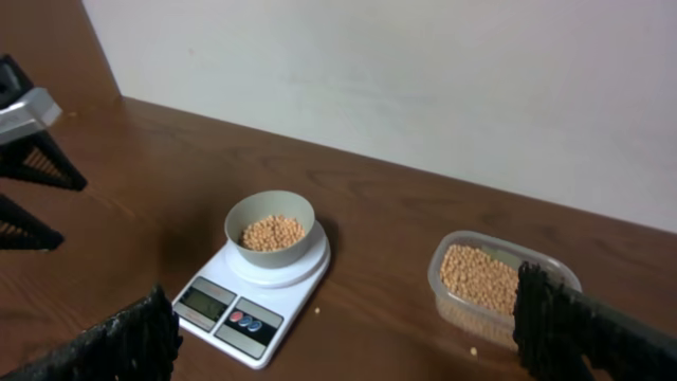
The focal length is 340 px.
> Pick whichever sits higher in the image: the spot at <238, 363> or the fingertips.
the fingertips
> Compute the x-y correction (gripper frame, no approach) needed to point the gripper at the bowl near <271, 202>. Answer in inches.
left by 3.8 inches, down by 6.2 inches
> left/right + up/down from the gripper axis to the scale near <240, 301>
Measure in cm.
left by 12.2 centimeters, down by 23.9 centimeters
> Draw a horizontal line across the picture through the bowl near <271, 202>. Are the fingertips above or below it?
below
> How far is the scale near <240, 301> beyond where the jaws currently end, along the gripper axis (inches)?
10.4 inches
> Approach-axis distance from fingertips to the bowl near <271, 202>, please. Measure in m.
0.380 meters
